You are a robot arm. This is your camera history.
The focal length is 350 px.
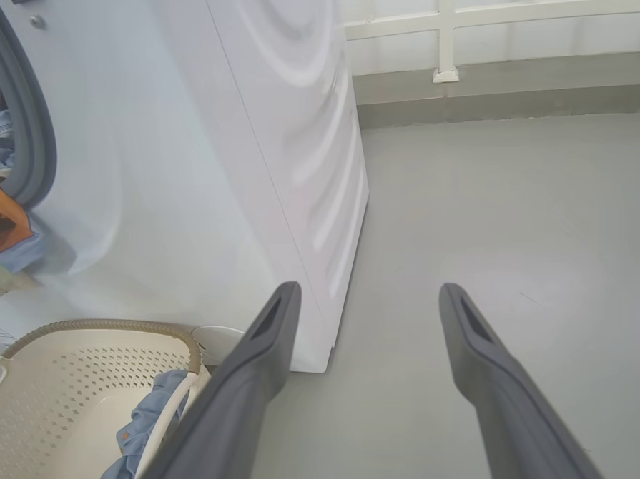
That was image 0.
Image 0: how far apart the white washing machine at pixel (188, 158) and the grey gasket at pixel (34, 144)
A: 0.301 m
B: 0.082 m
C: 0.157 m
C
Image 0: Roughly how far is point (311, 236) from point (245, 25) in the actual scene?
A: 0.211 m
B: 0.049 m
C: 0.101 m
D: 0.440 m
A
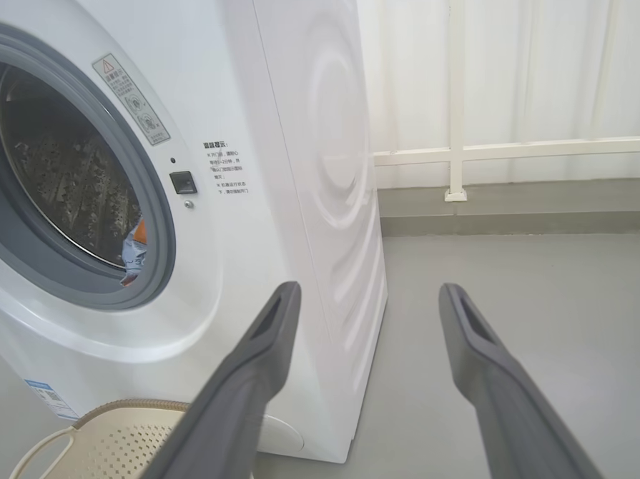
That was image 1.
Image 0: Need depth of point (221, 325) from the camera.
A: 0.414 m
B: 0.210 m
A
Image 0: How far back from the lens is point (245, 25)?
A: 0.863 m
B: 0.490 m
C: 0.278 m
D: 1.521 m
C
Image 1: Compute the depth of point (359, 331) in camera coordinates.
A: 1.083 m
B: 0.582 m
B
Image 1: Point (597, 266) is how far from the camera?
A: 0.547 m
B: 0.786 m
B
